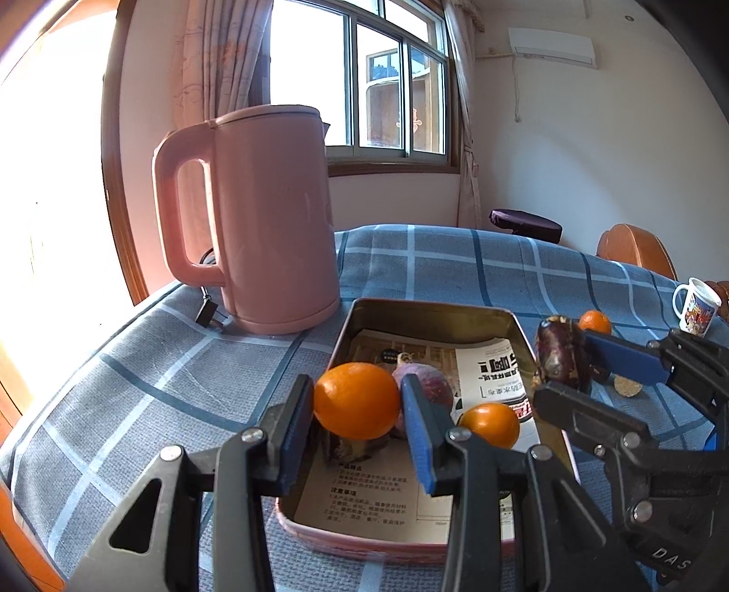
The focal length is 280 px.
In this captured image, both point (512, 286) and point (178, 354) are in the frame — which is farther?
point (512, 286)

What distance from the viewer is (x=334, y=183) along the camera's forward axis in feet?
3.96

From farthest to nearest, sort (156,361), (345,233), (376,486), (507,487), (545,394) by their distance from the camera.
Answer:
1. (345,233)
2. (156,361)
3. (376,486)
4. (545,394)
5. (507,487)

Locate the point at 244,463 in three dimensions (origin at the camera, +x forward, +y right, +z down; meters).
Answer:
(0.064, -0.031, 0.042)

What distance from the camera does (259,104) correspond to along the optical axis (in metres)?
0.79

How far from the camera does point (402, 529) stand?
0.12 m

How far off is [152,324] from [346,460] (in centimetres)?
25.8

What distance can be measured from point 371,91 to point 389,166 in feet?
1.66

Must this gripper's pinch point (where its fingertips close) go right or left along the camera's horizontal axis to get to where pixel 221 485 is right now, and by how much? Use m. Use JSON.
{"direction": "left", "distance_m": 0.034}

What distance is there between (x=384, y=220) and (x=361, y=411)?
157.4 cm

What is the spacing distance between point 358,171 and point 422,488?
1.40 m

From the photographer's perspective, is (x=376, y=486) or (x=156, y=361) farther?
(x=156, y=361)

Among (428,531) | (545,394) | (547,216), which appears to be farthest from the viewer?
(547,216)

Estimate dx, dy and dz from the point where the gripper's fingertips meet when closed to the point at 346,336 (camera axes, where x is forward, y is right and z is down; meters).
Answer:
(0.093, -0.008, -0.015)

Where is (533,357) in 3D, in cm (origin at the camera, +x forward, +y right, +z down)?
(17.3, 13.0, 3.4)

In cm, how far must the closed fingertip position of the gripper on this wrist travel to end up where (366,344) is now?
12.9

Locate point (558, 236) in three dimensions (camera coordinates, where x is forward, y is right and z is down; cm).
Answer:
(161.9, 150.4, -56.3)

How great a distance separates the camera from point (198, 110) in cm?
58.2

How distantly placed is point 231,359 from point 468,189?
7.884 ft

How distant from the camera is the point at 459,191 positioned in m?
2.15

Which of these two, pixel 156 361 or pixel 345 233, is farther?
pixel 345 233

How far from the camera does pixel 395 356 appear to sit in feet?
0.81

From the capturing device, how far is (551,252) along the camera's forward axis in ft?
1.20

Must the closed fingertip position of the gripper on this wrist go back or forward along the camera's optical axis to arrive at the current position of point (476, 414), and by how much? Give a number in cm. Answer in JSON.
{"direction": "forward", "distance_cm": 2.5}

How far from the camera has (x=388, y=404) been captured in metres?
0.11

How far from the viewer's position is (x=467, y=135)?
1.86 metres

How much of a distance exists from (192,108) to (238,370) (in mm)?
853
